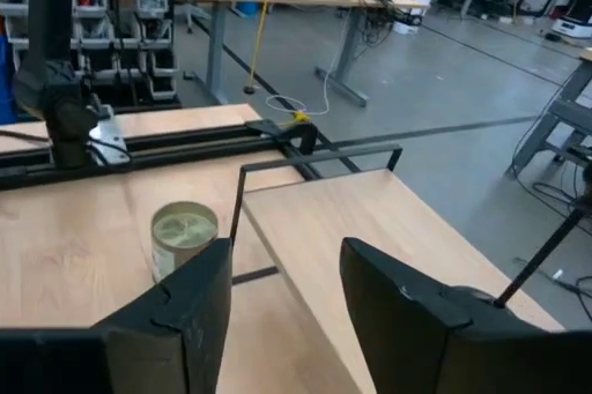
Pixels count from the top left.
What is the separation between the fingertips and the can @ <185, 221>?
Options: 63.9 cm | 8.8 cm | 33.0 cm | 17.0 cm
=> 33.0 cm
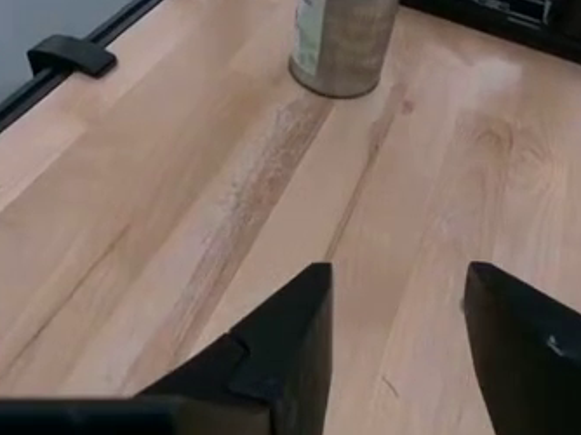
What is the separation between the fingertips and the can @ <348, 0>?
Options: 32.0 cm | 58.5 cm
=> 32.0 cm
